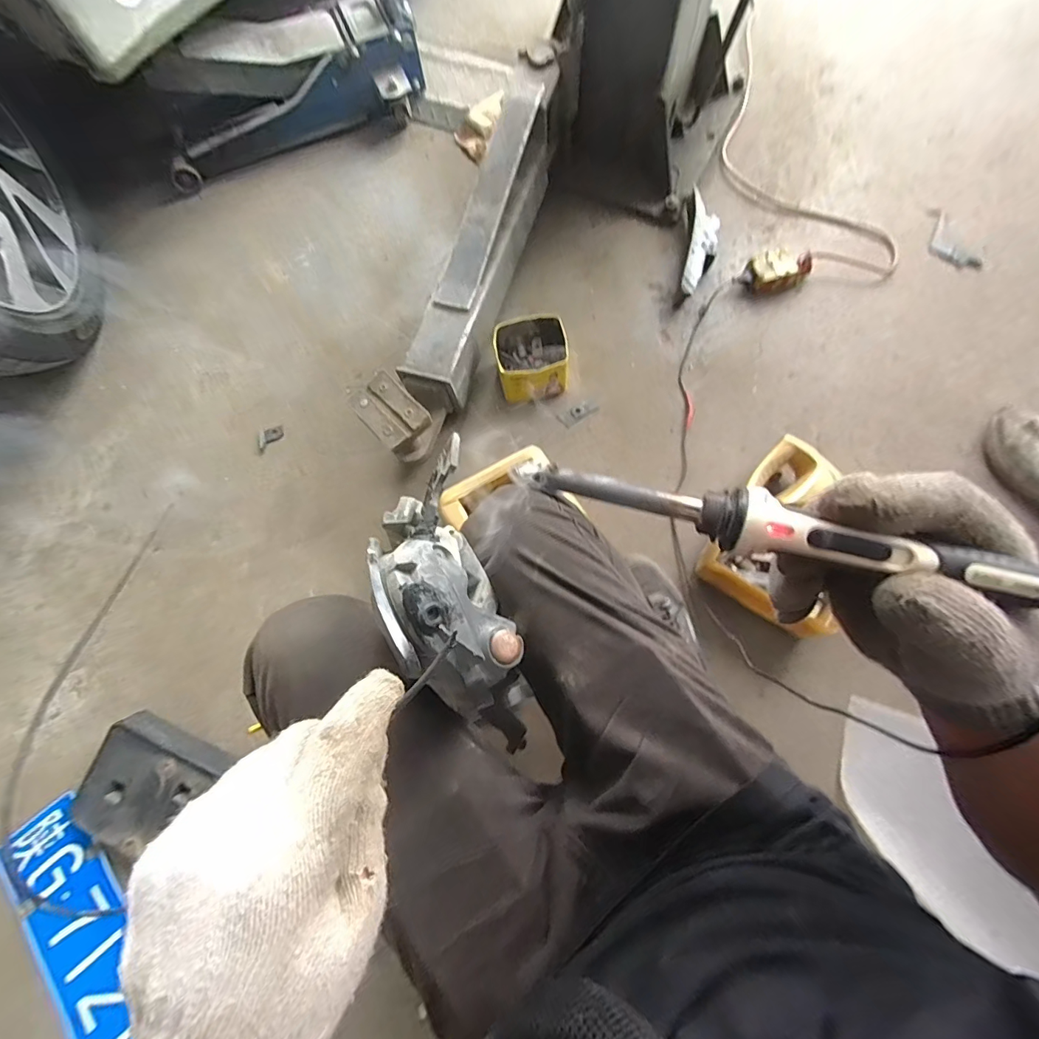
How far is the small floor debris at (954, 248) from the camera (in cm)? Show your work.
Opposite edges: (930, 210), (980, 271)
Actual span ≈ 17.0 cm
Span in the image = √((980 - 930)² + (271 - 210)²) = 79 px
Focal length ≈ 460 px
Depth = focal length × actual span / span in the image = 460 × 17.0 / 79 = 99.0 cm
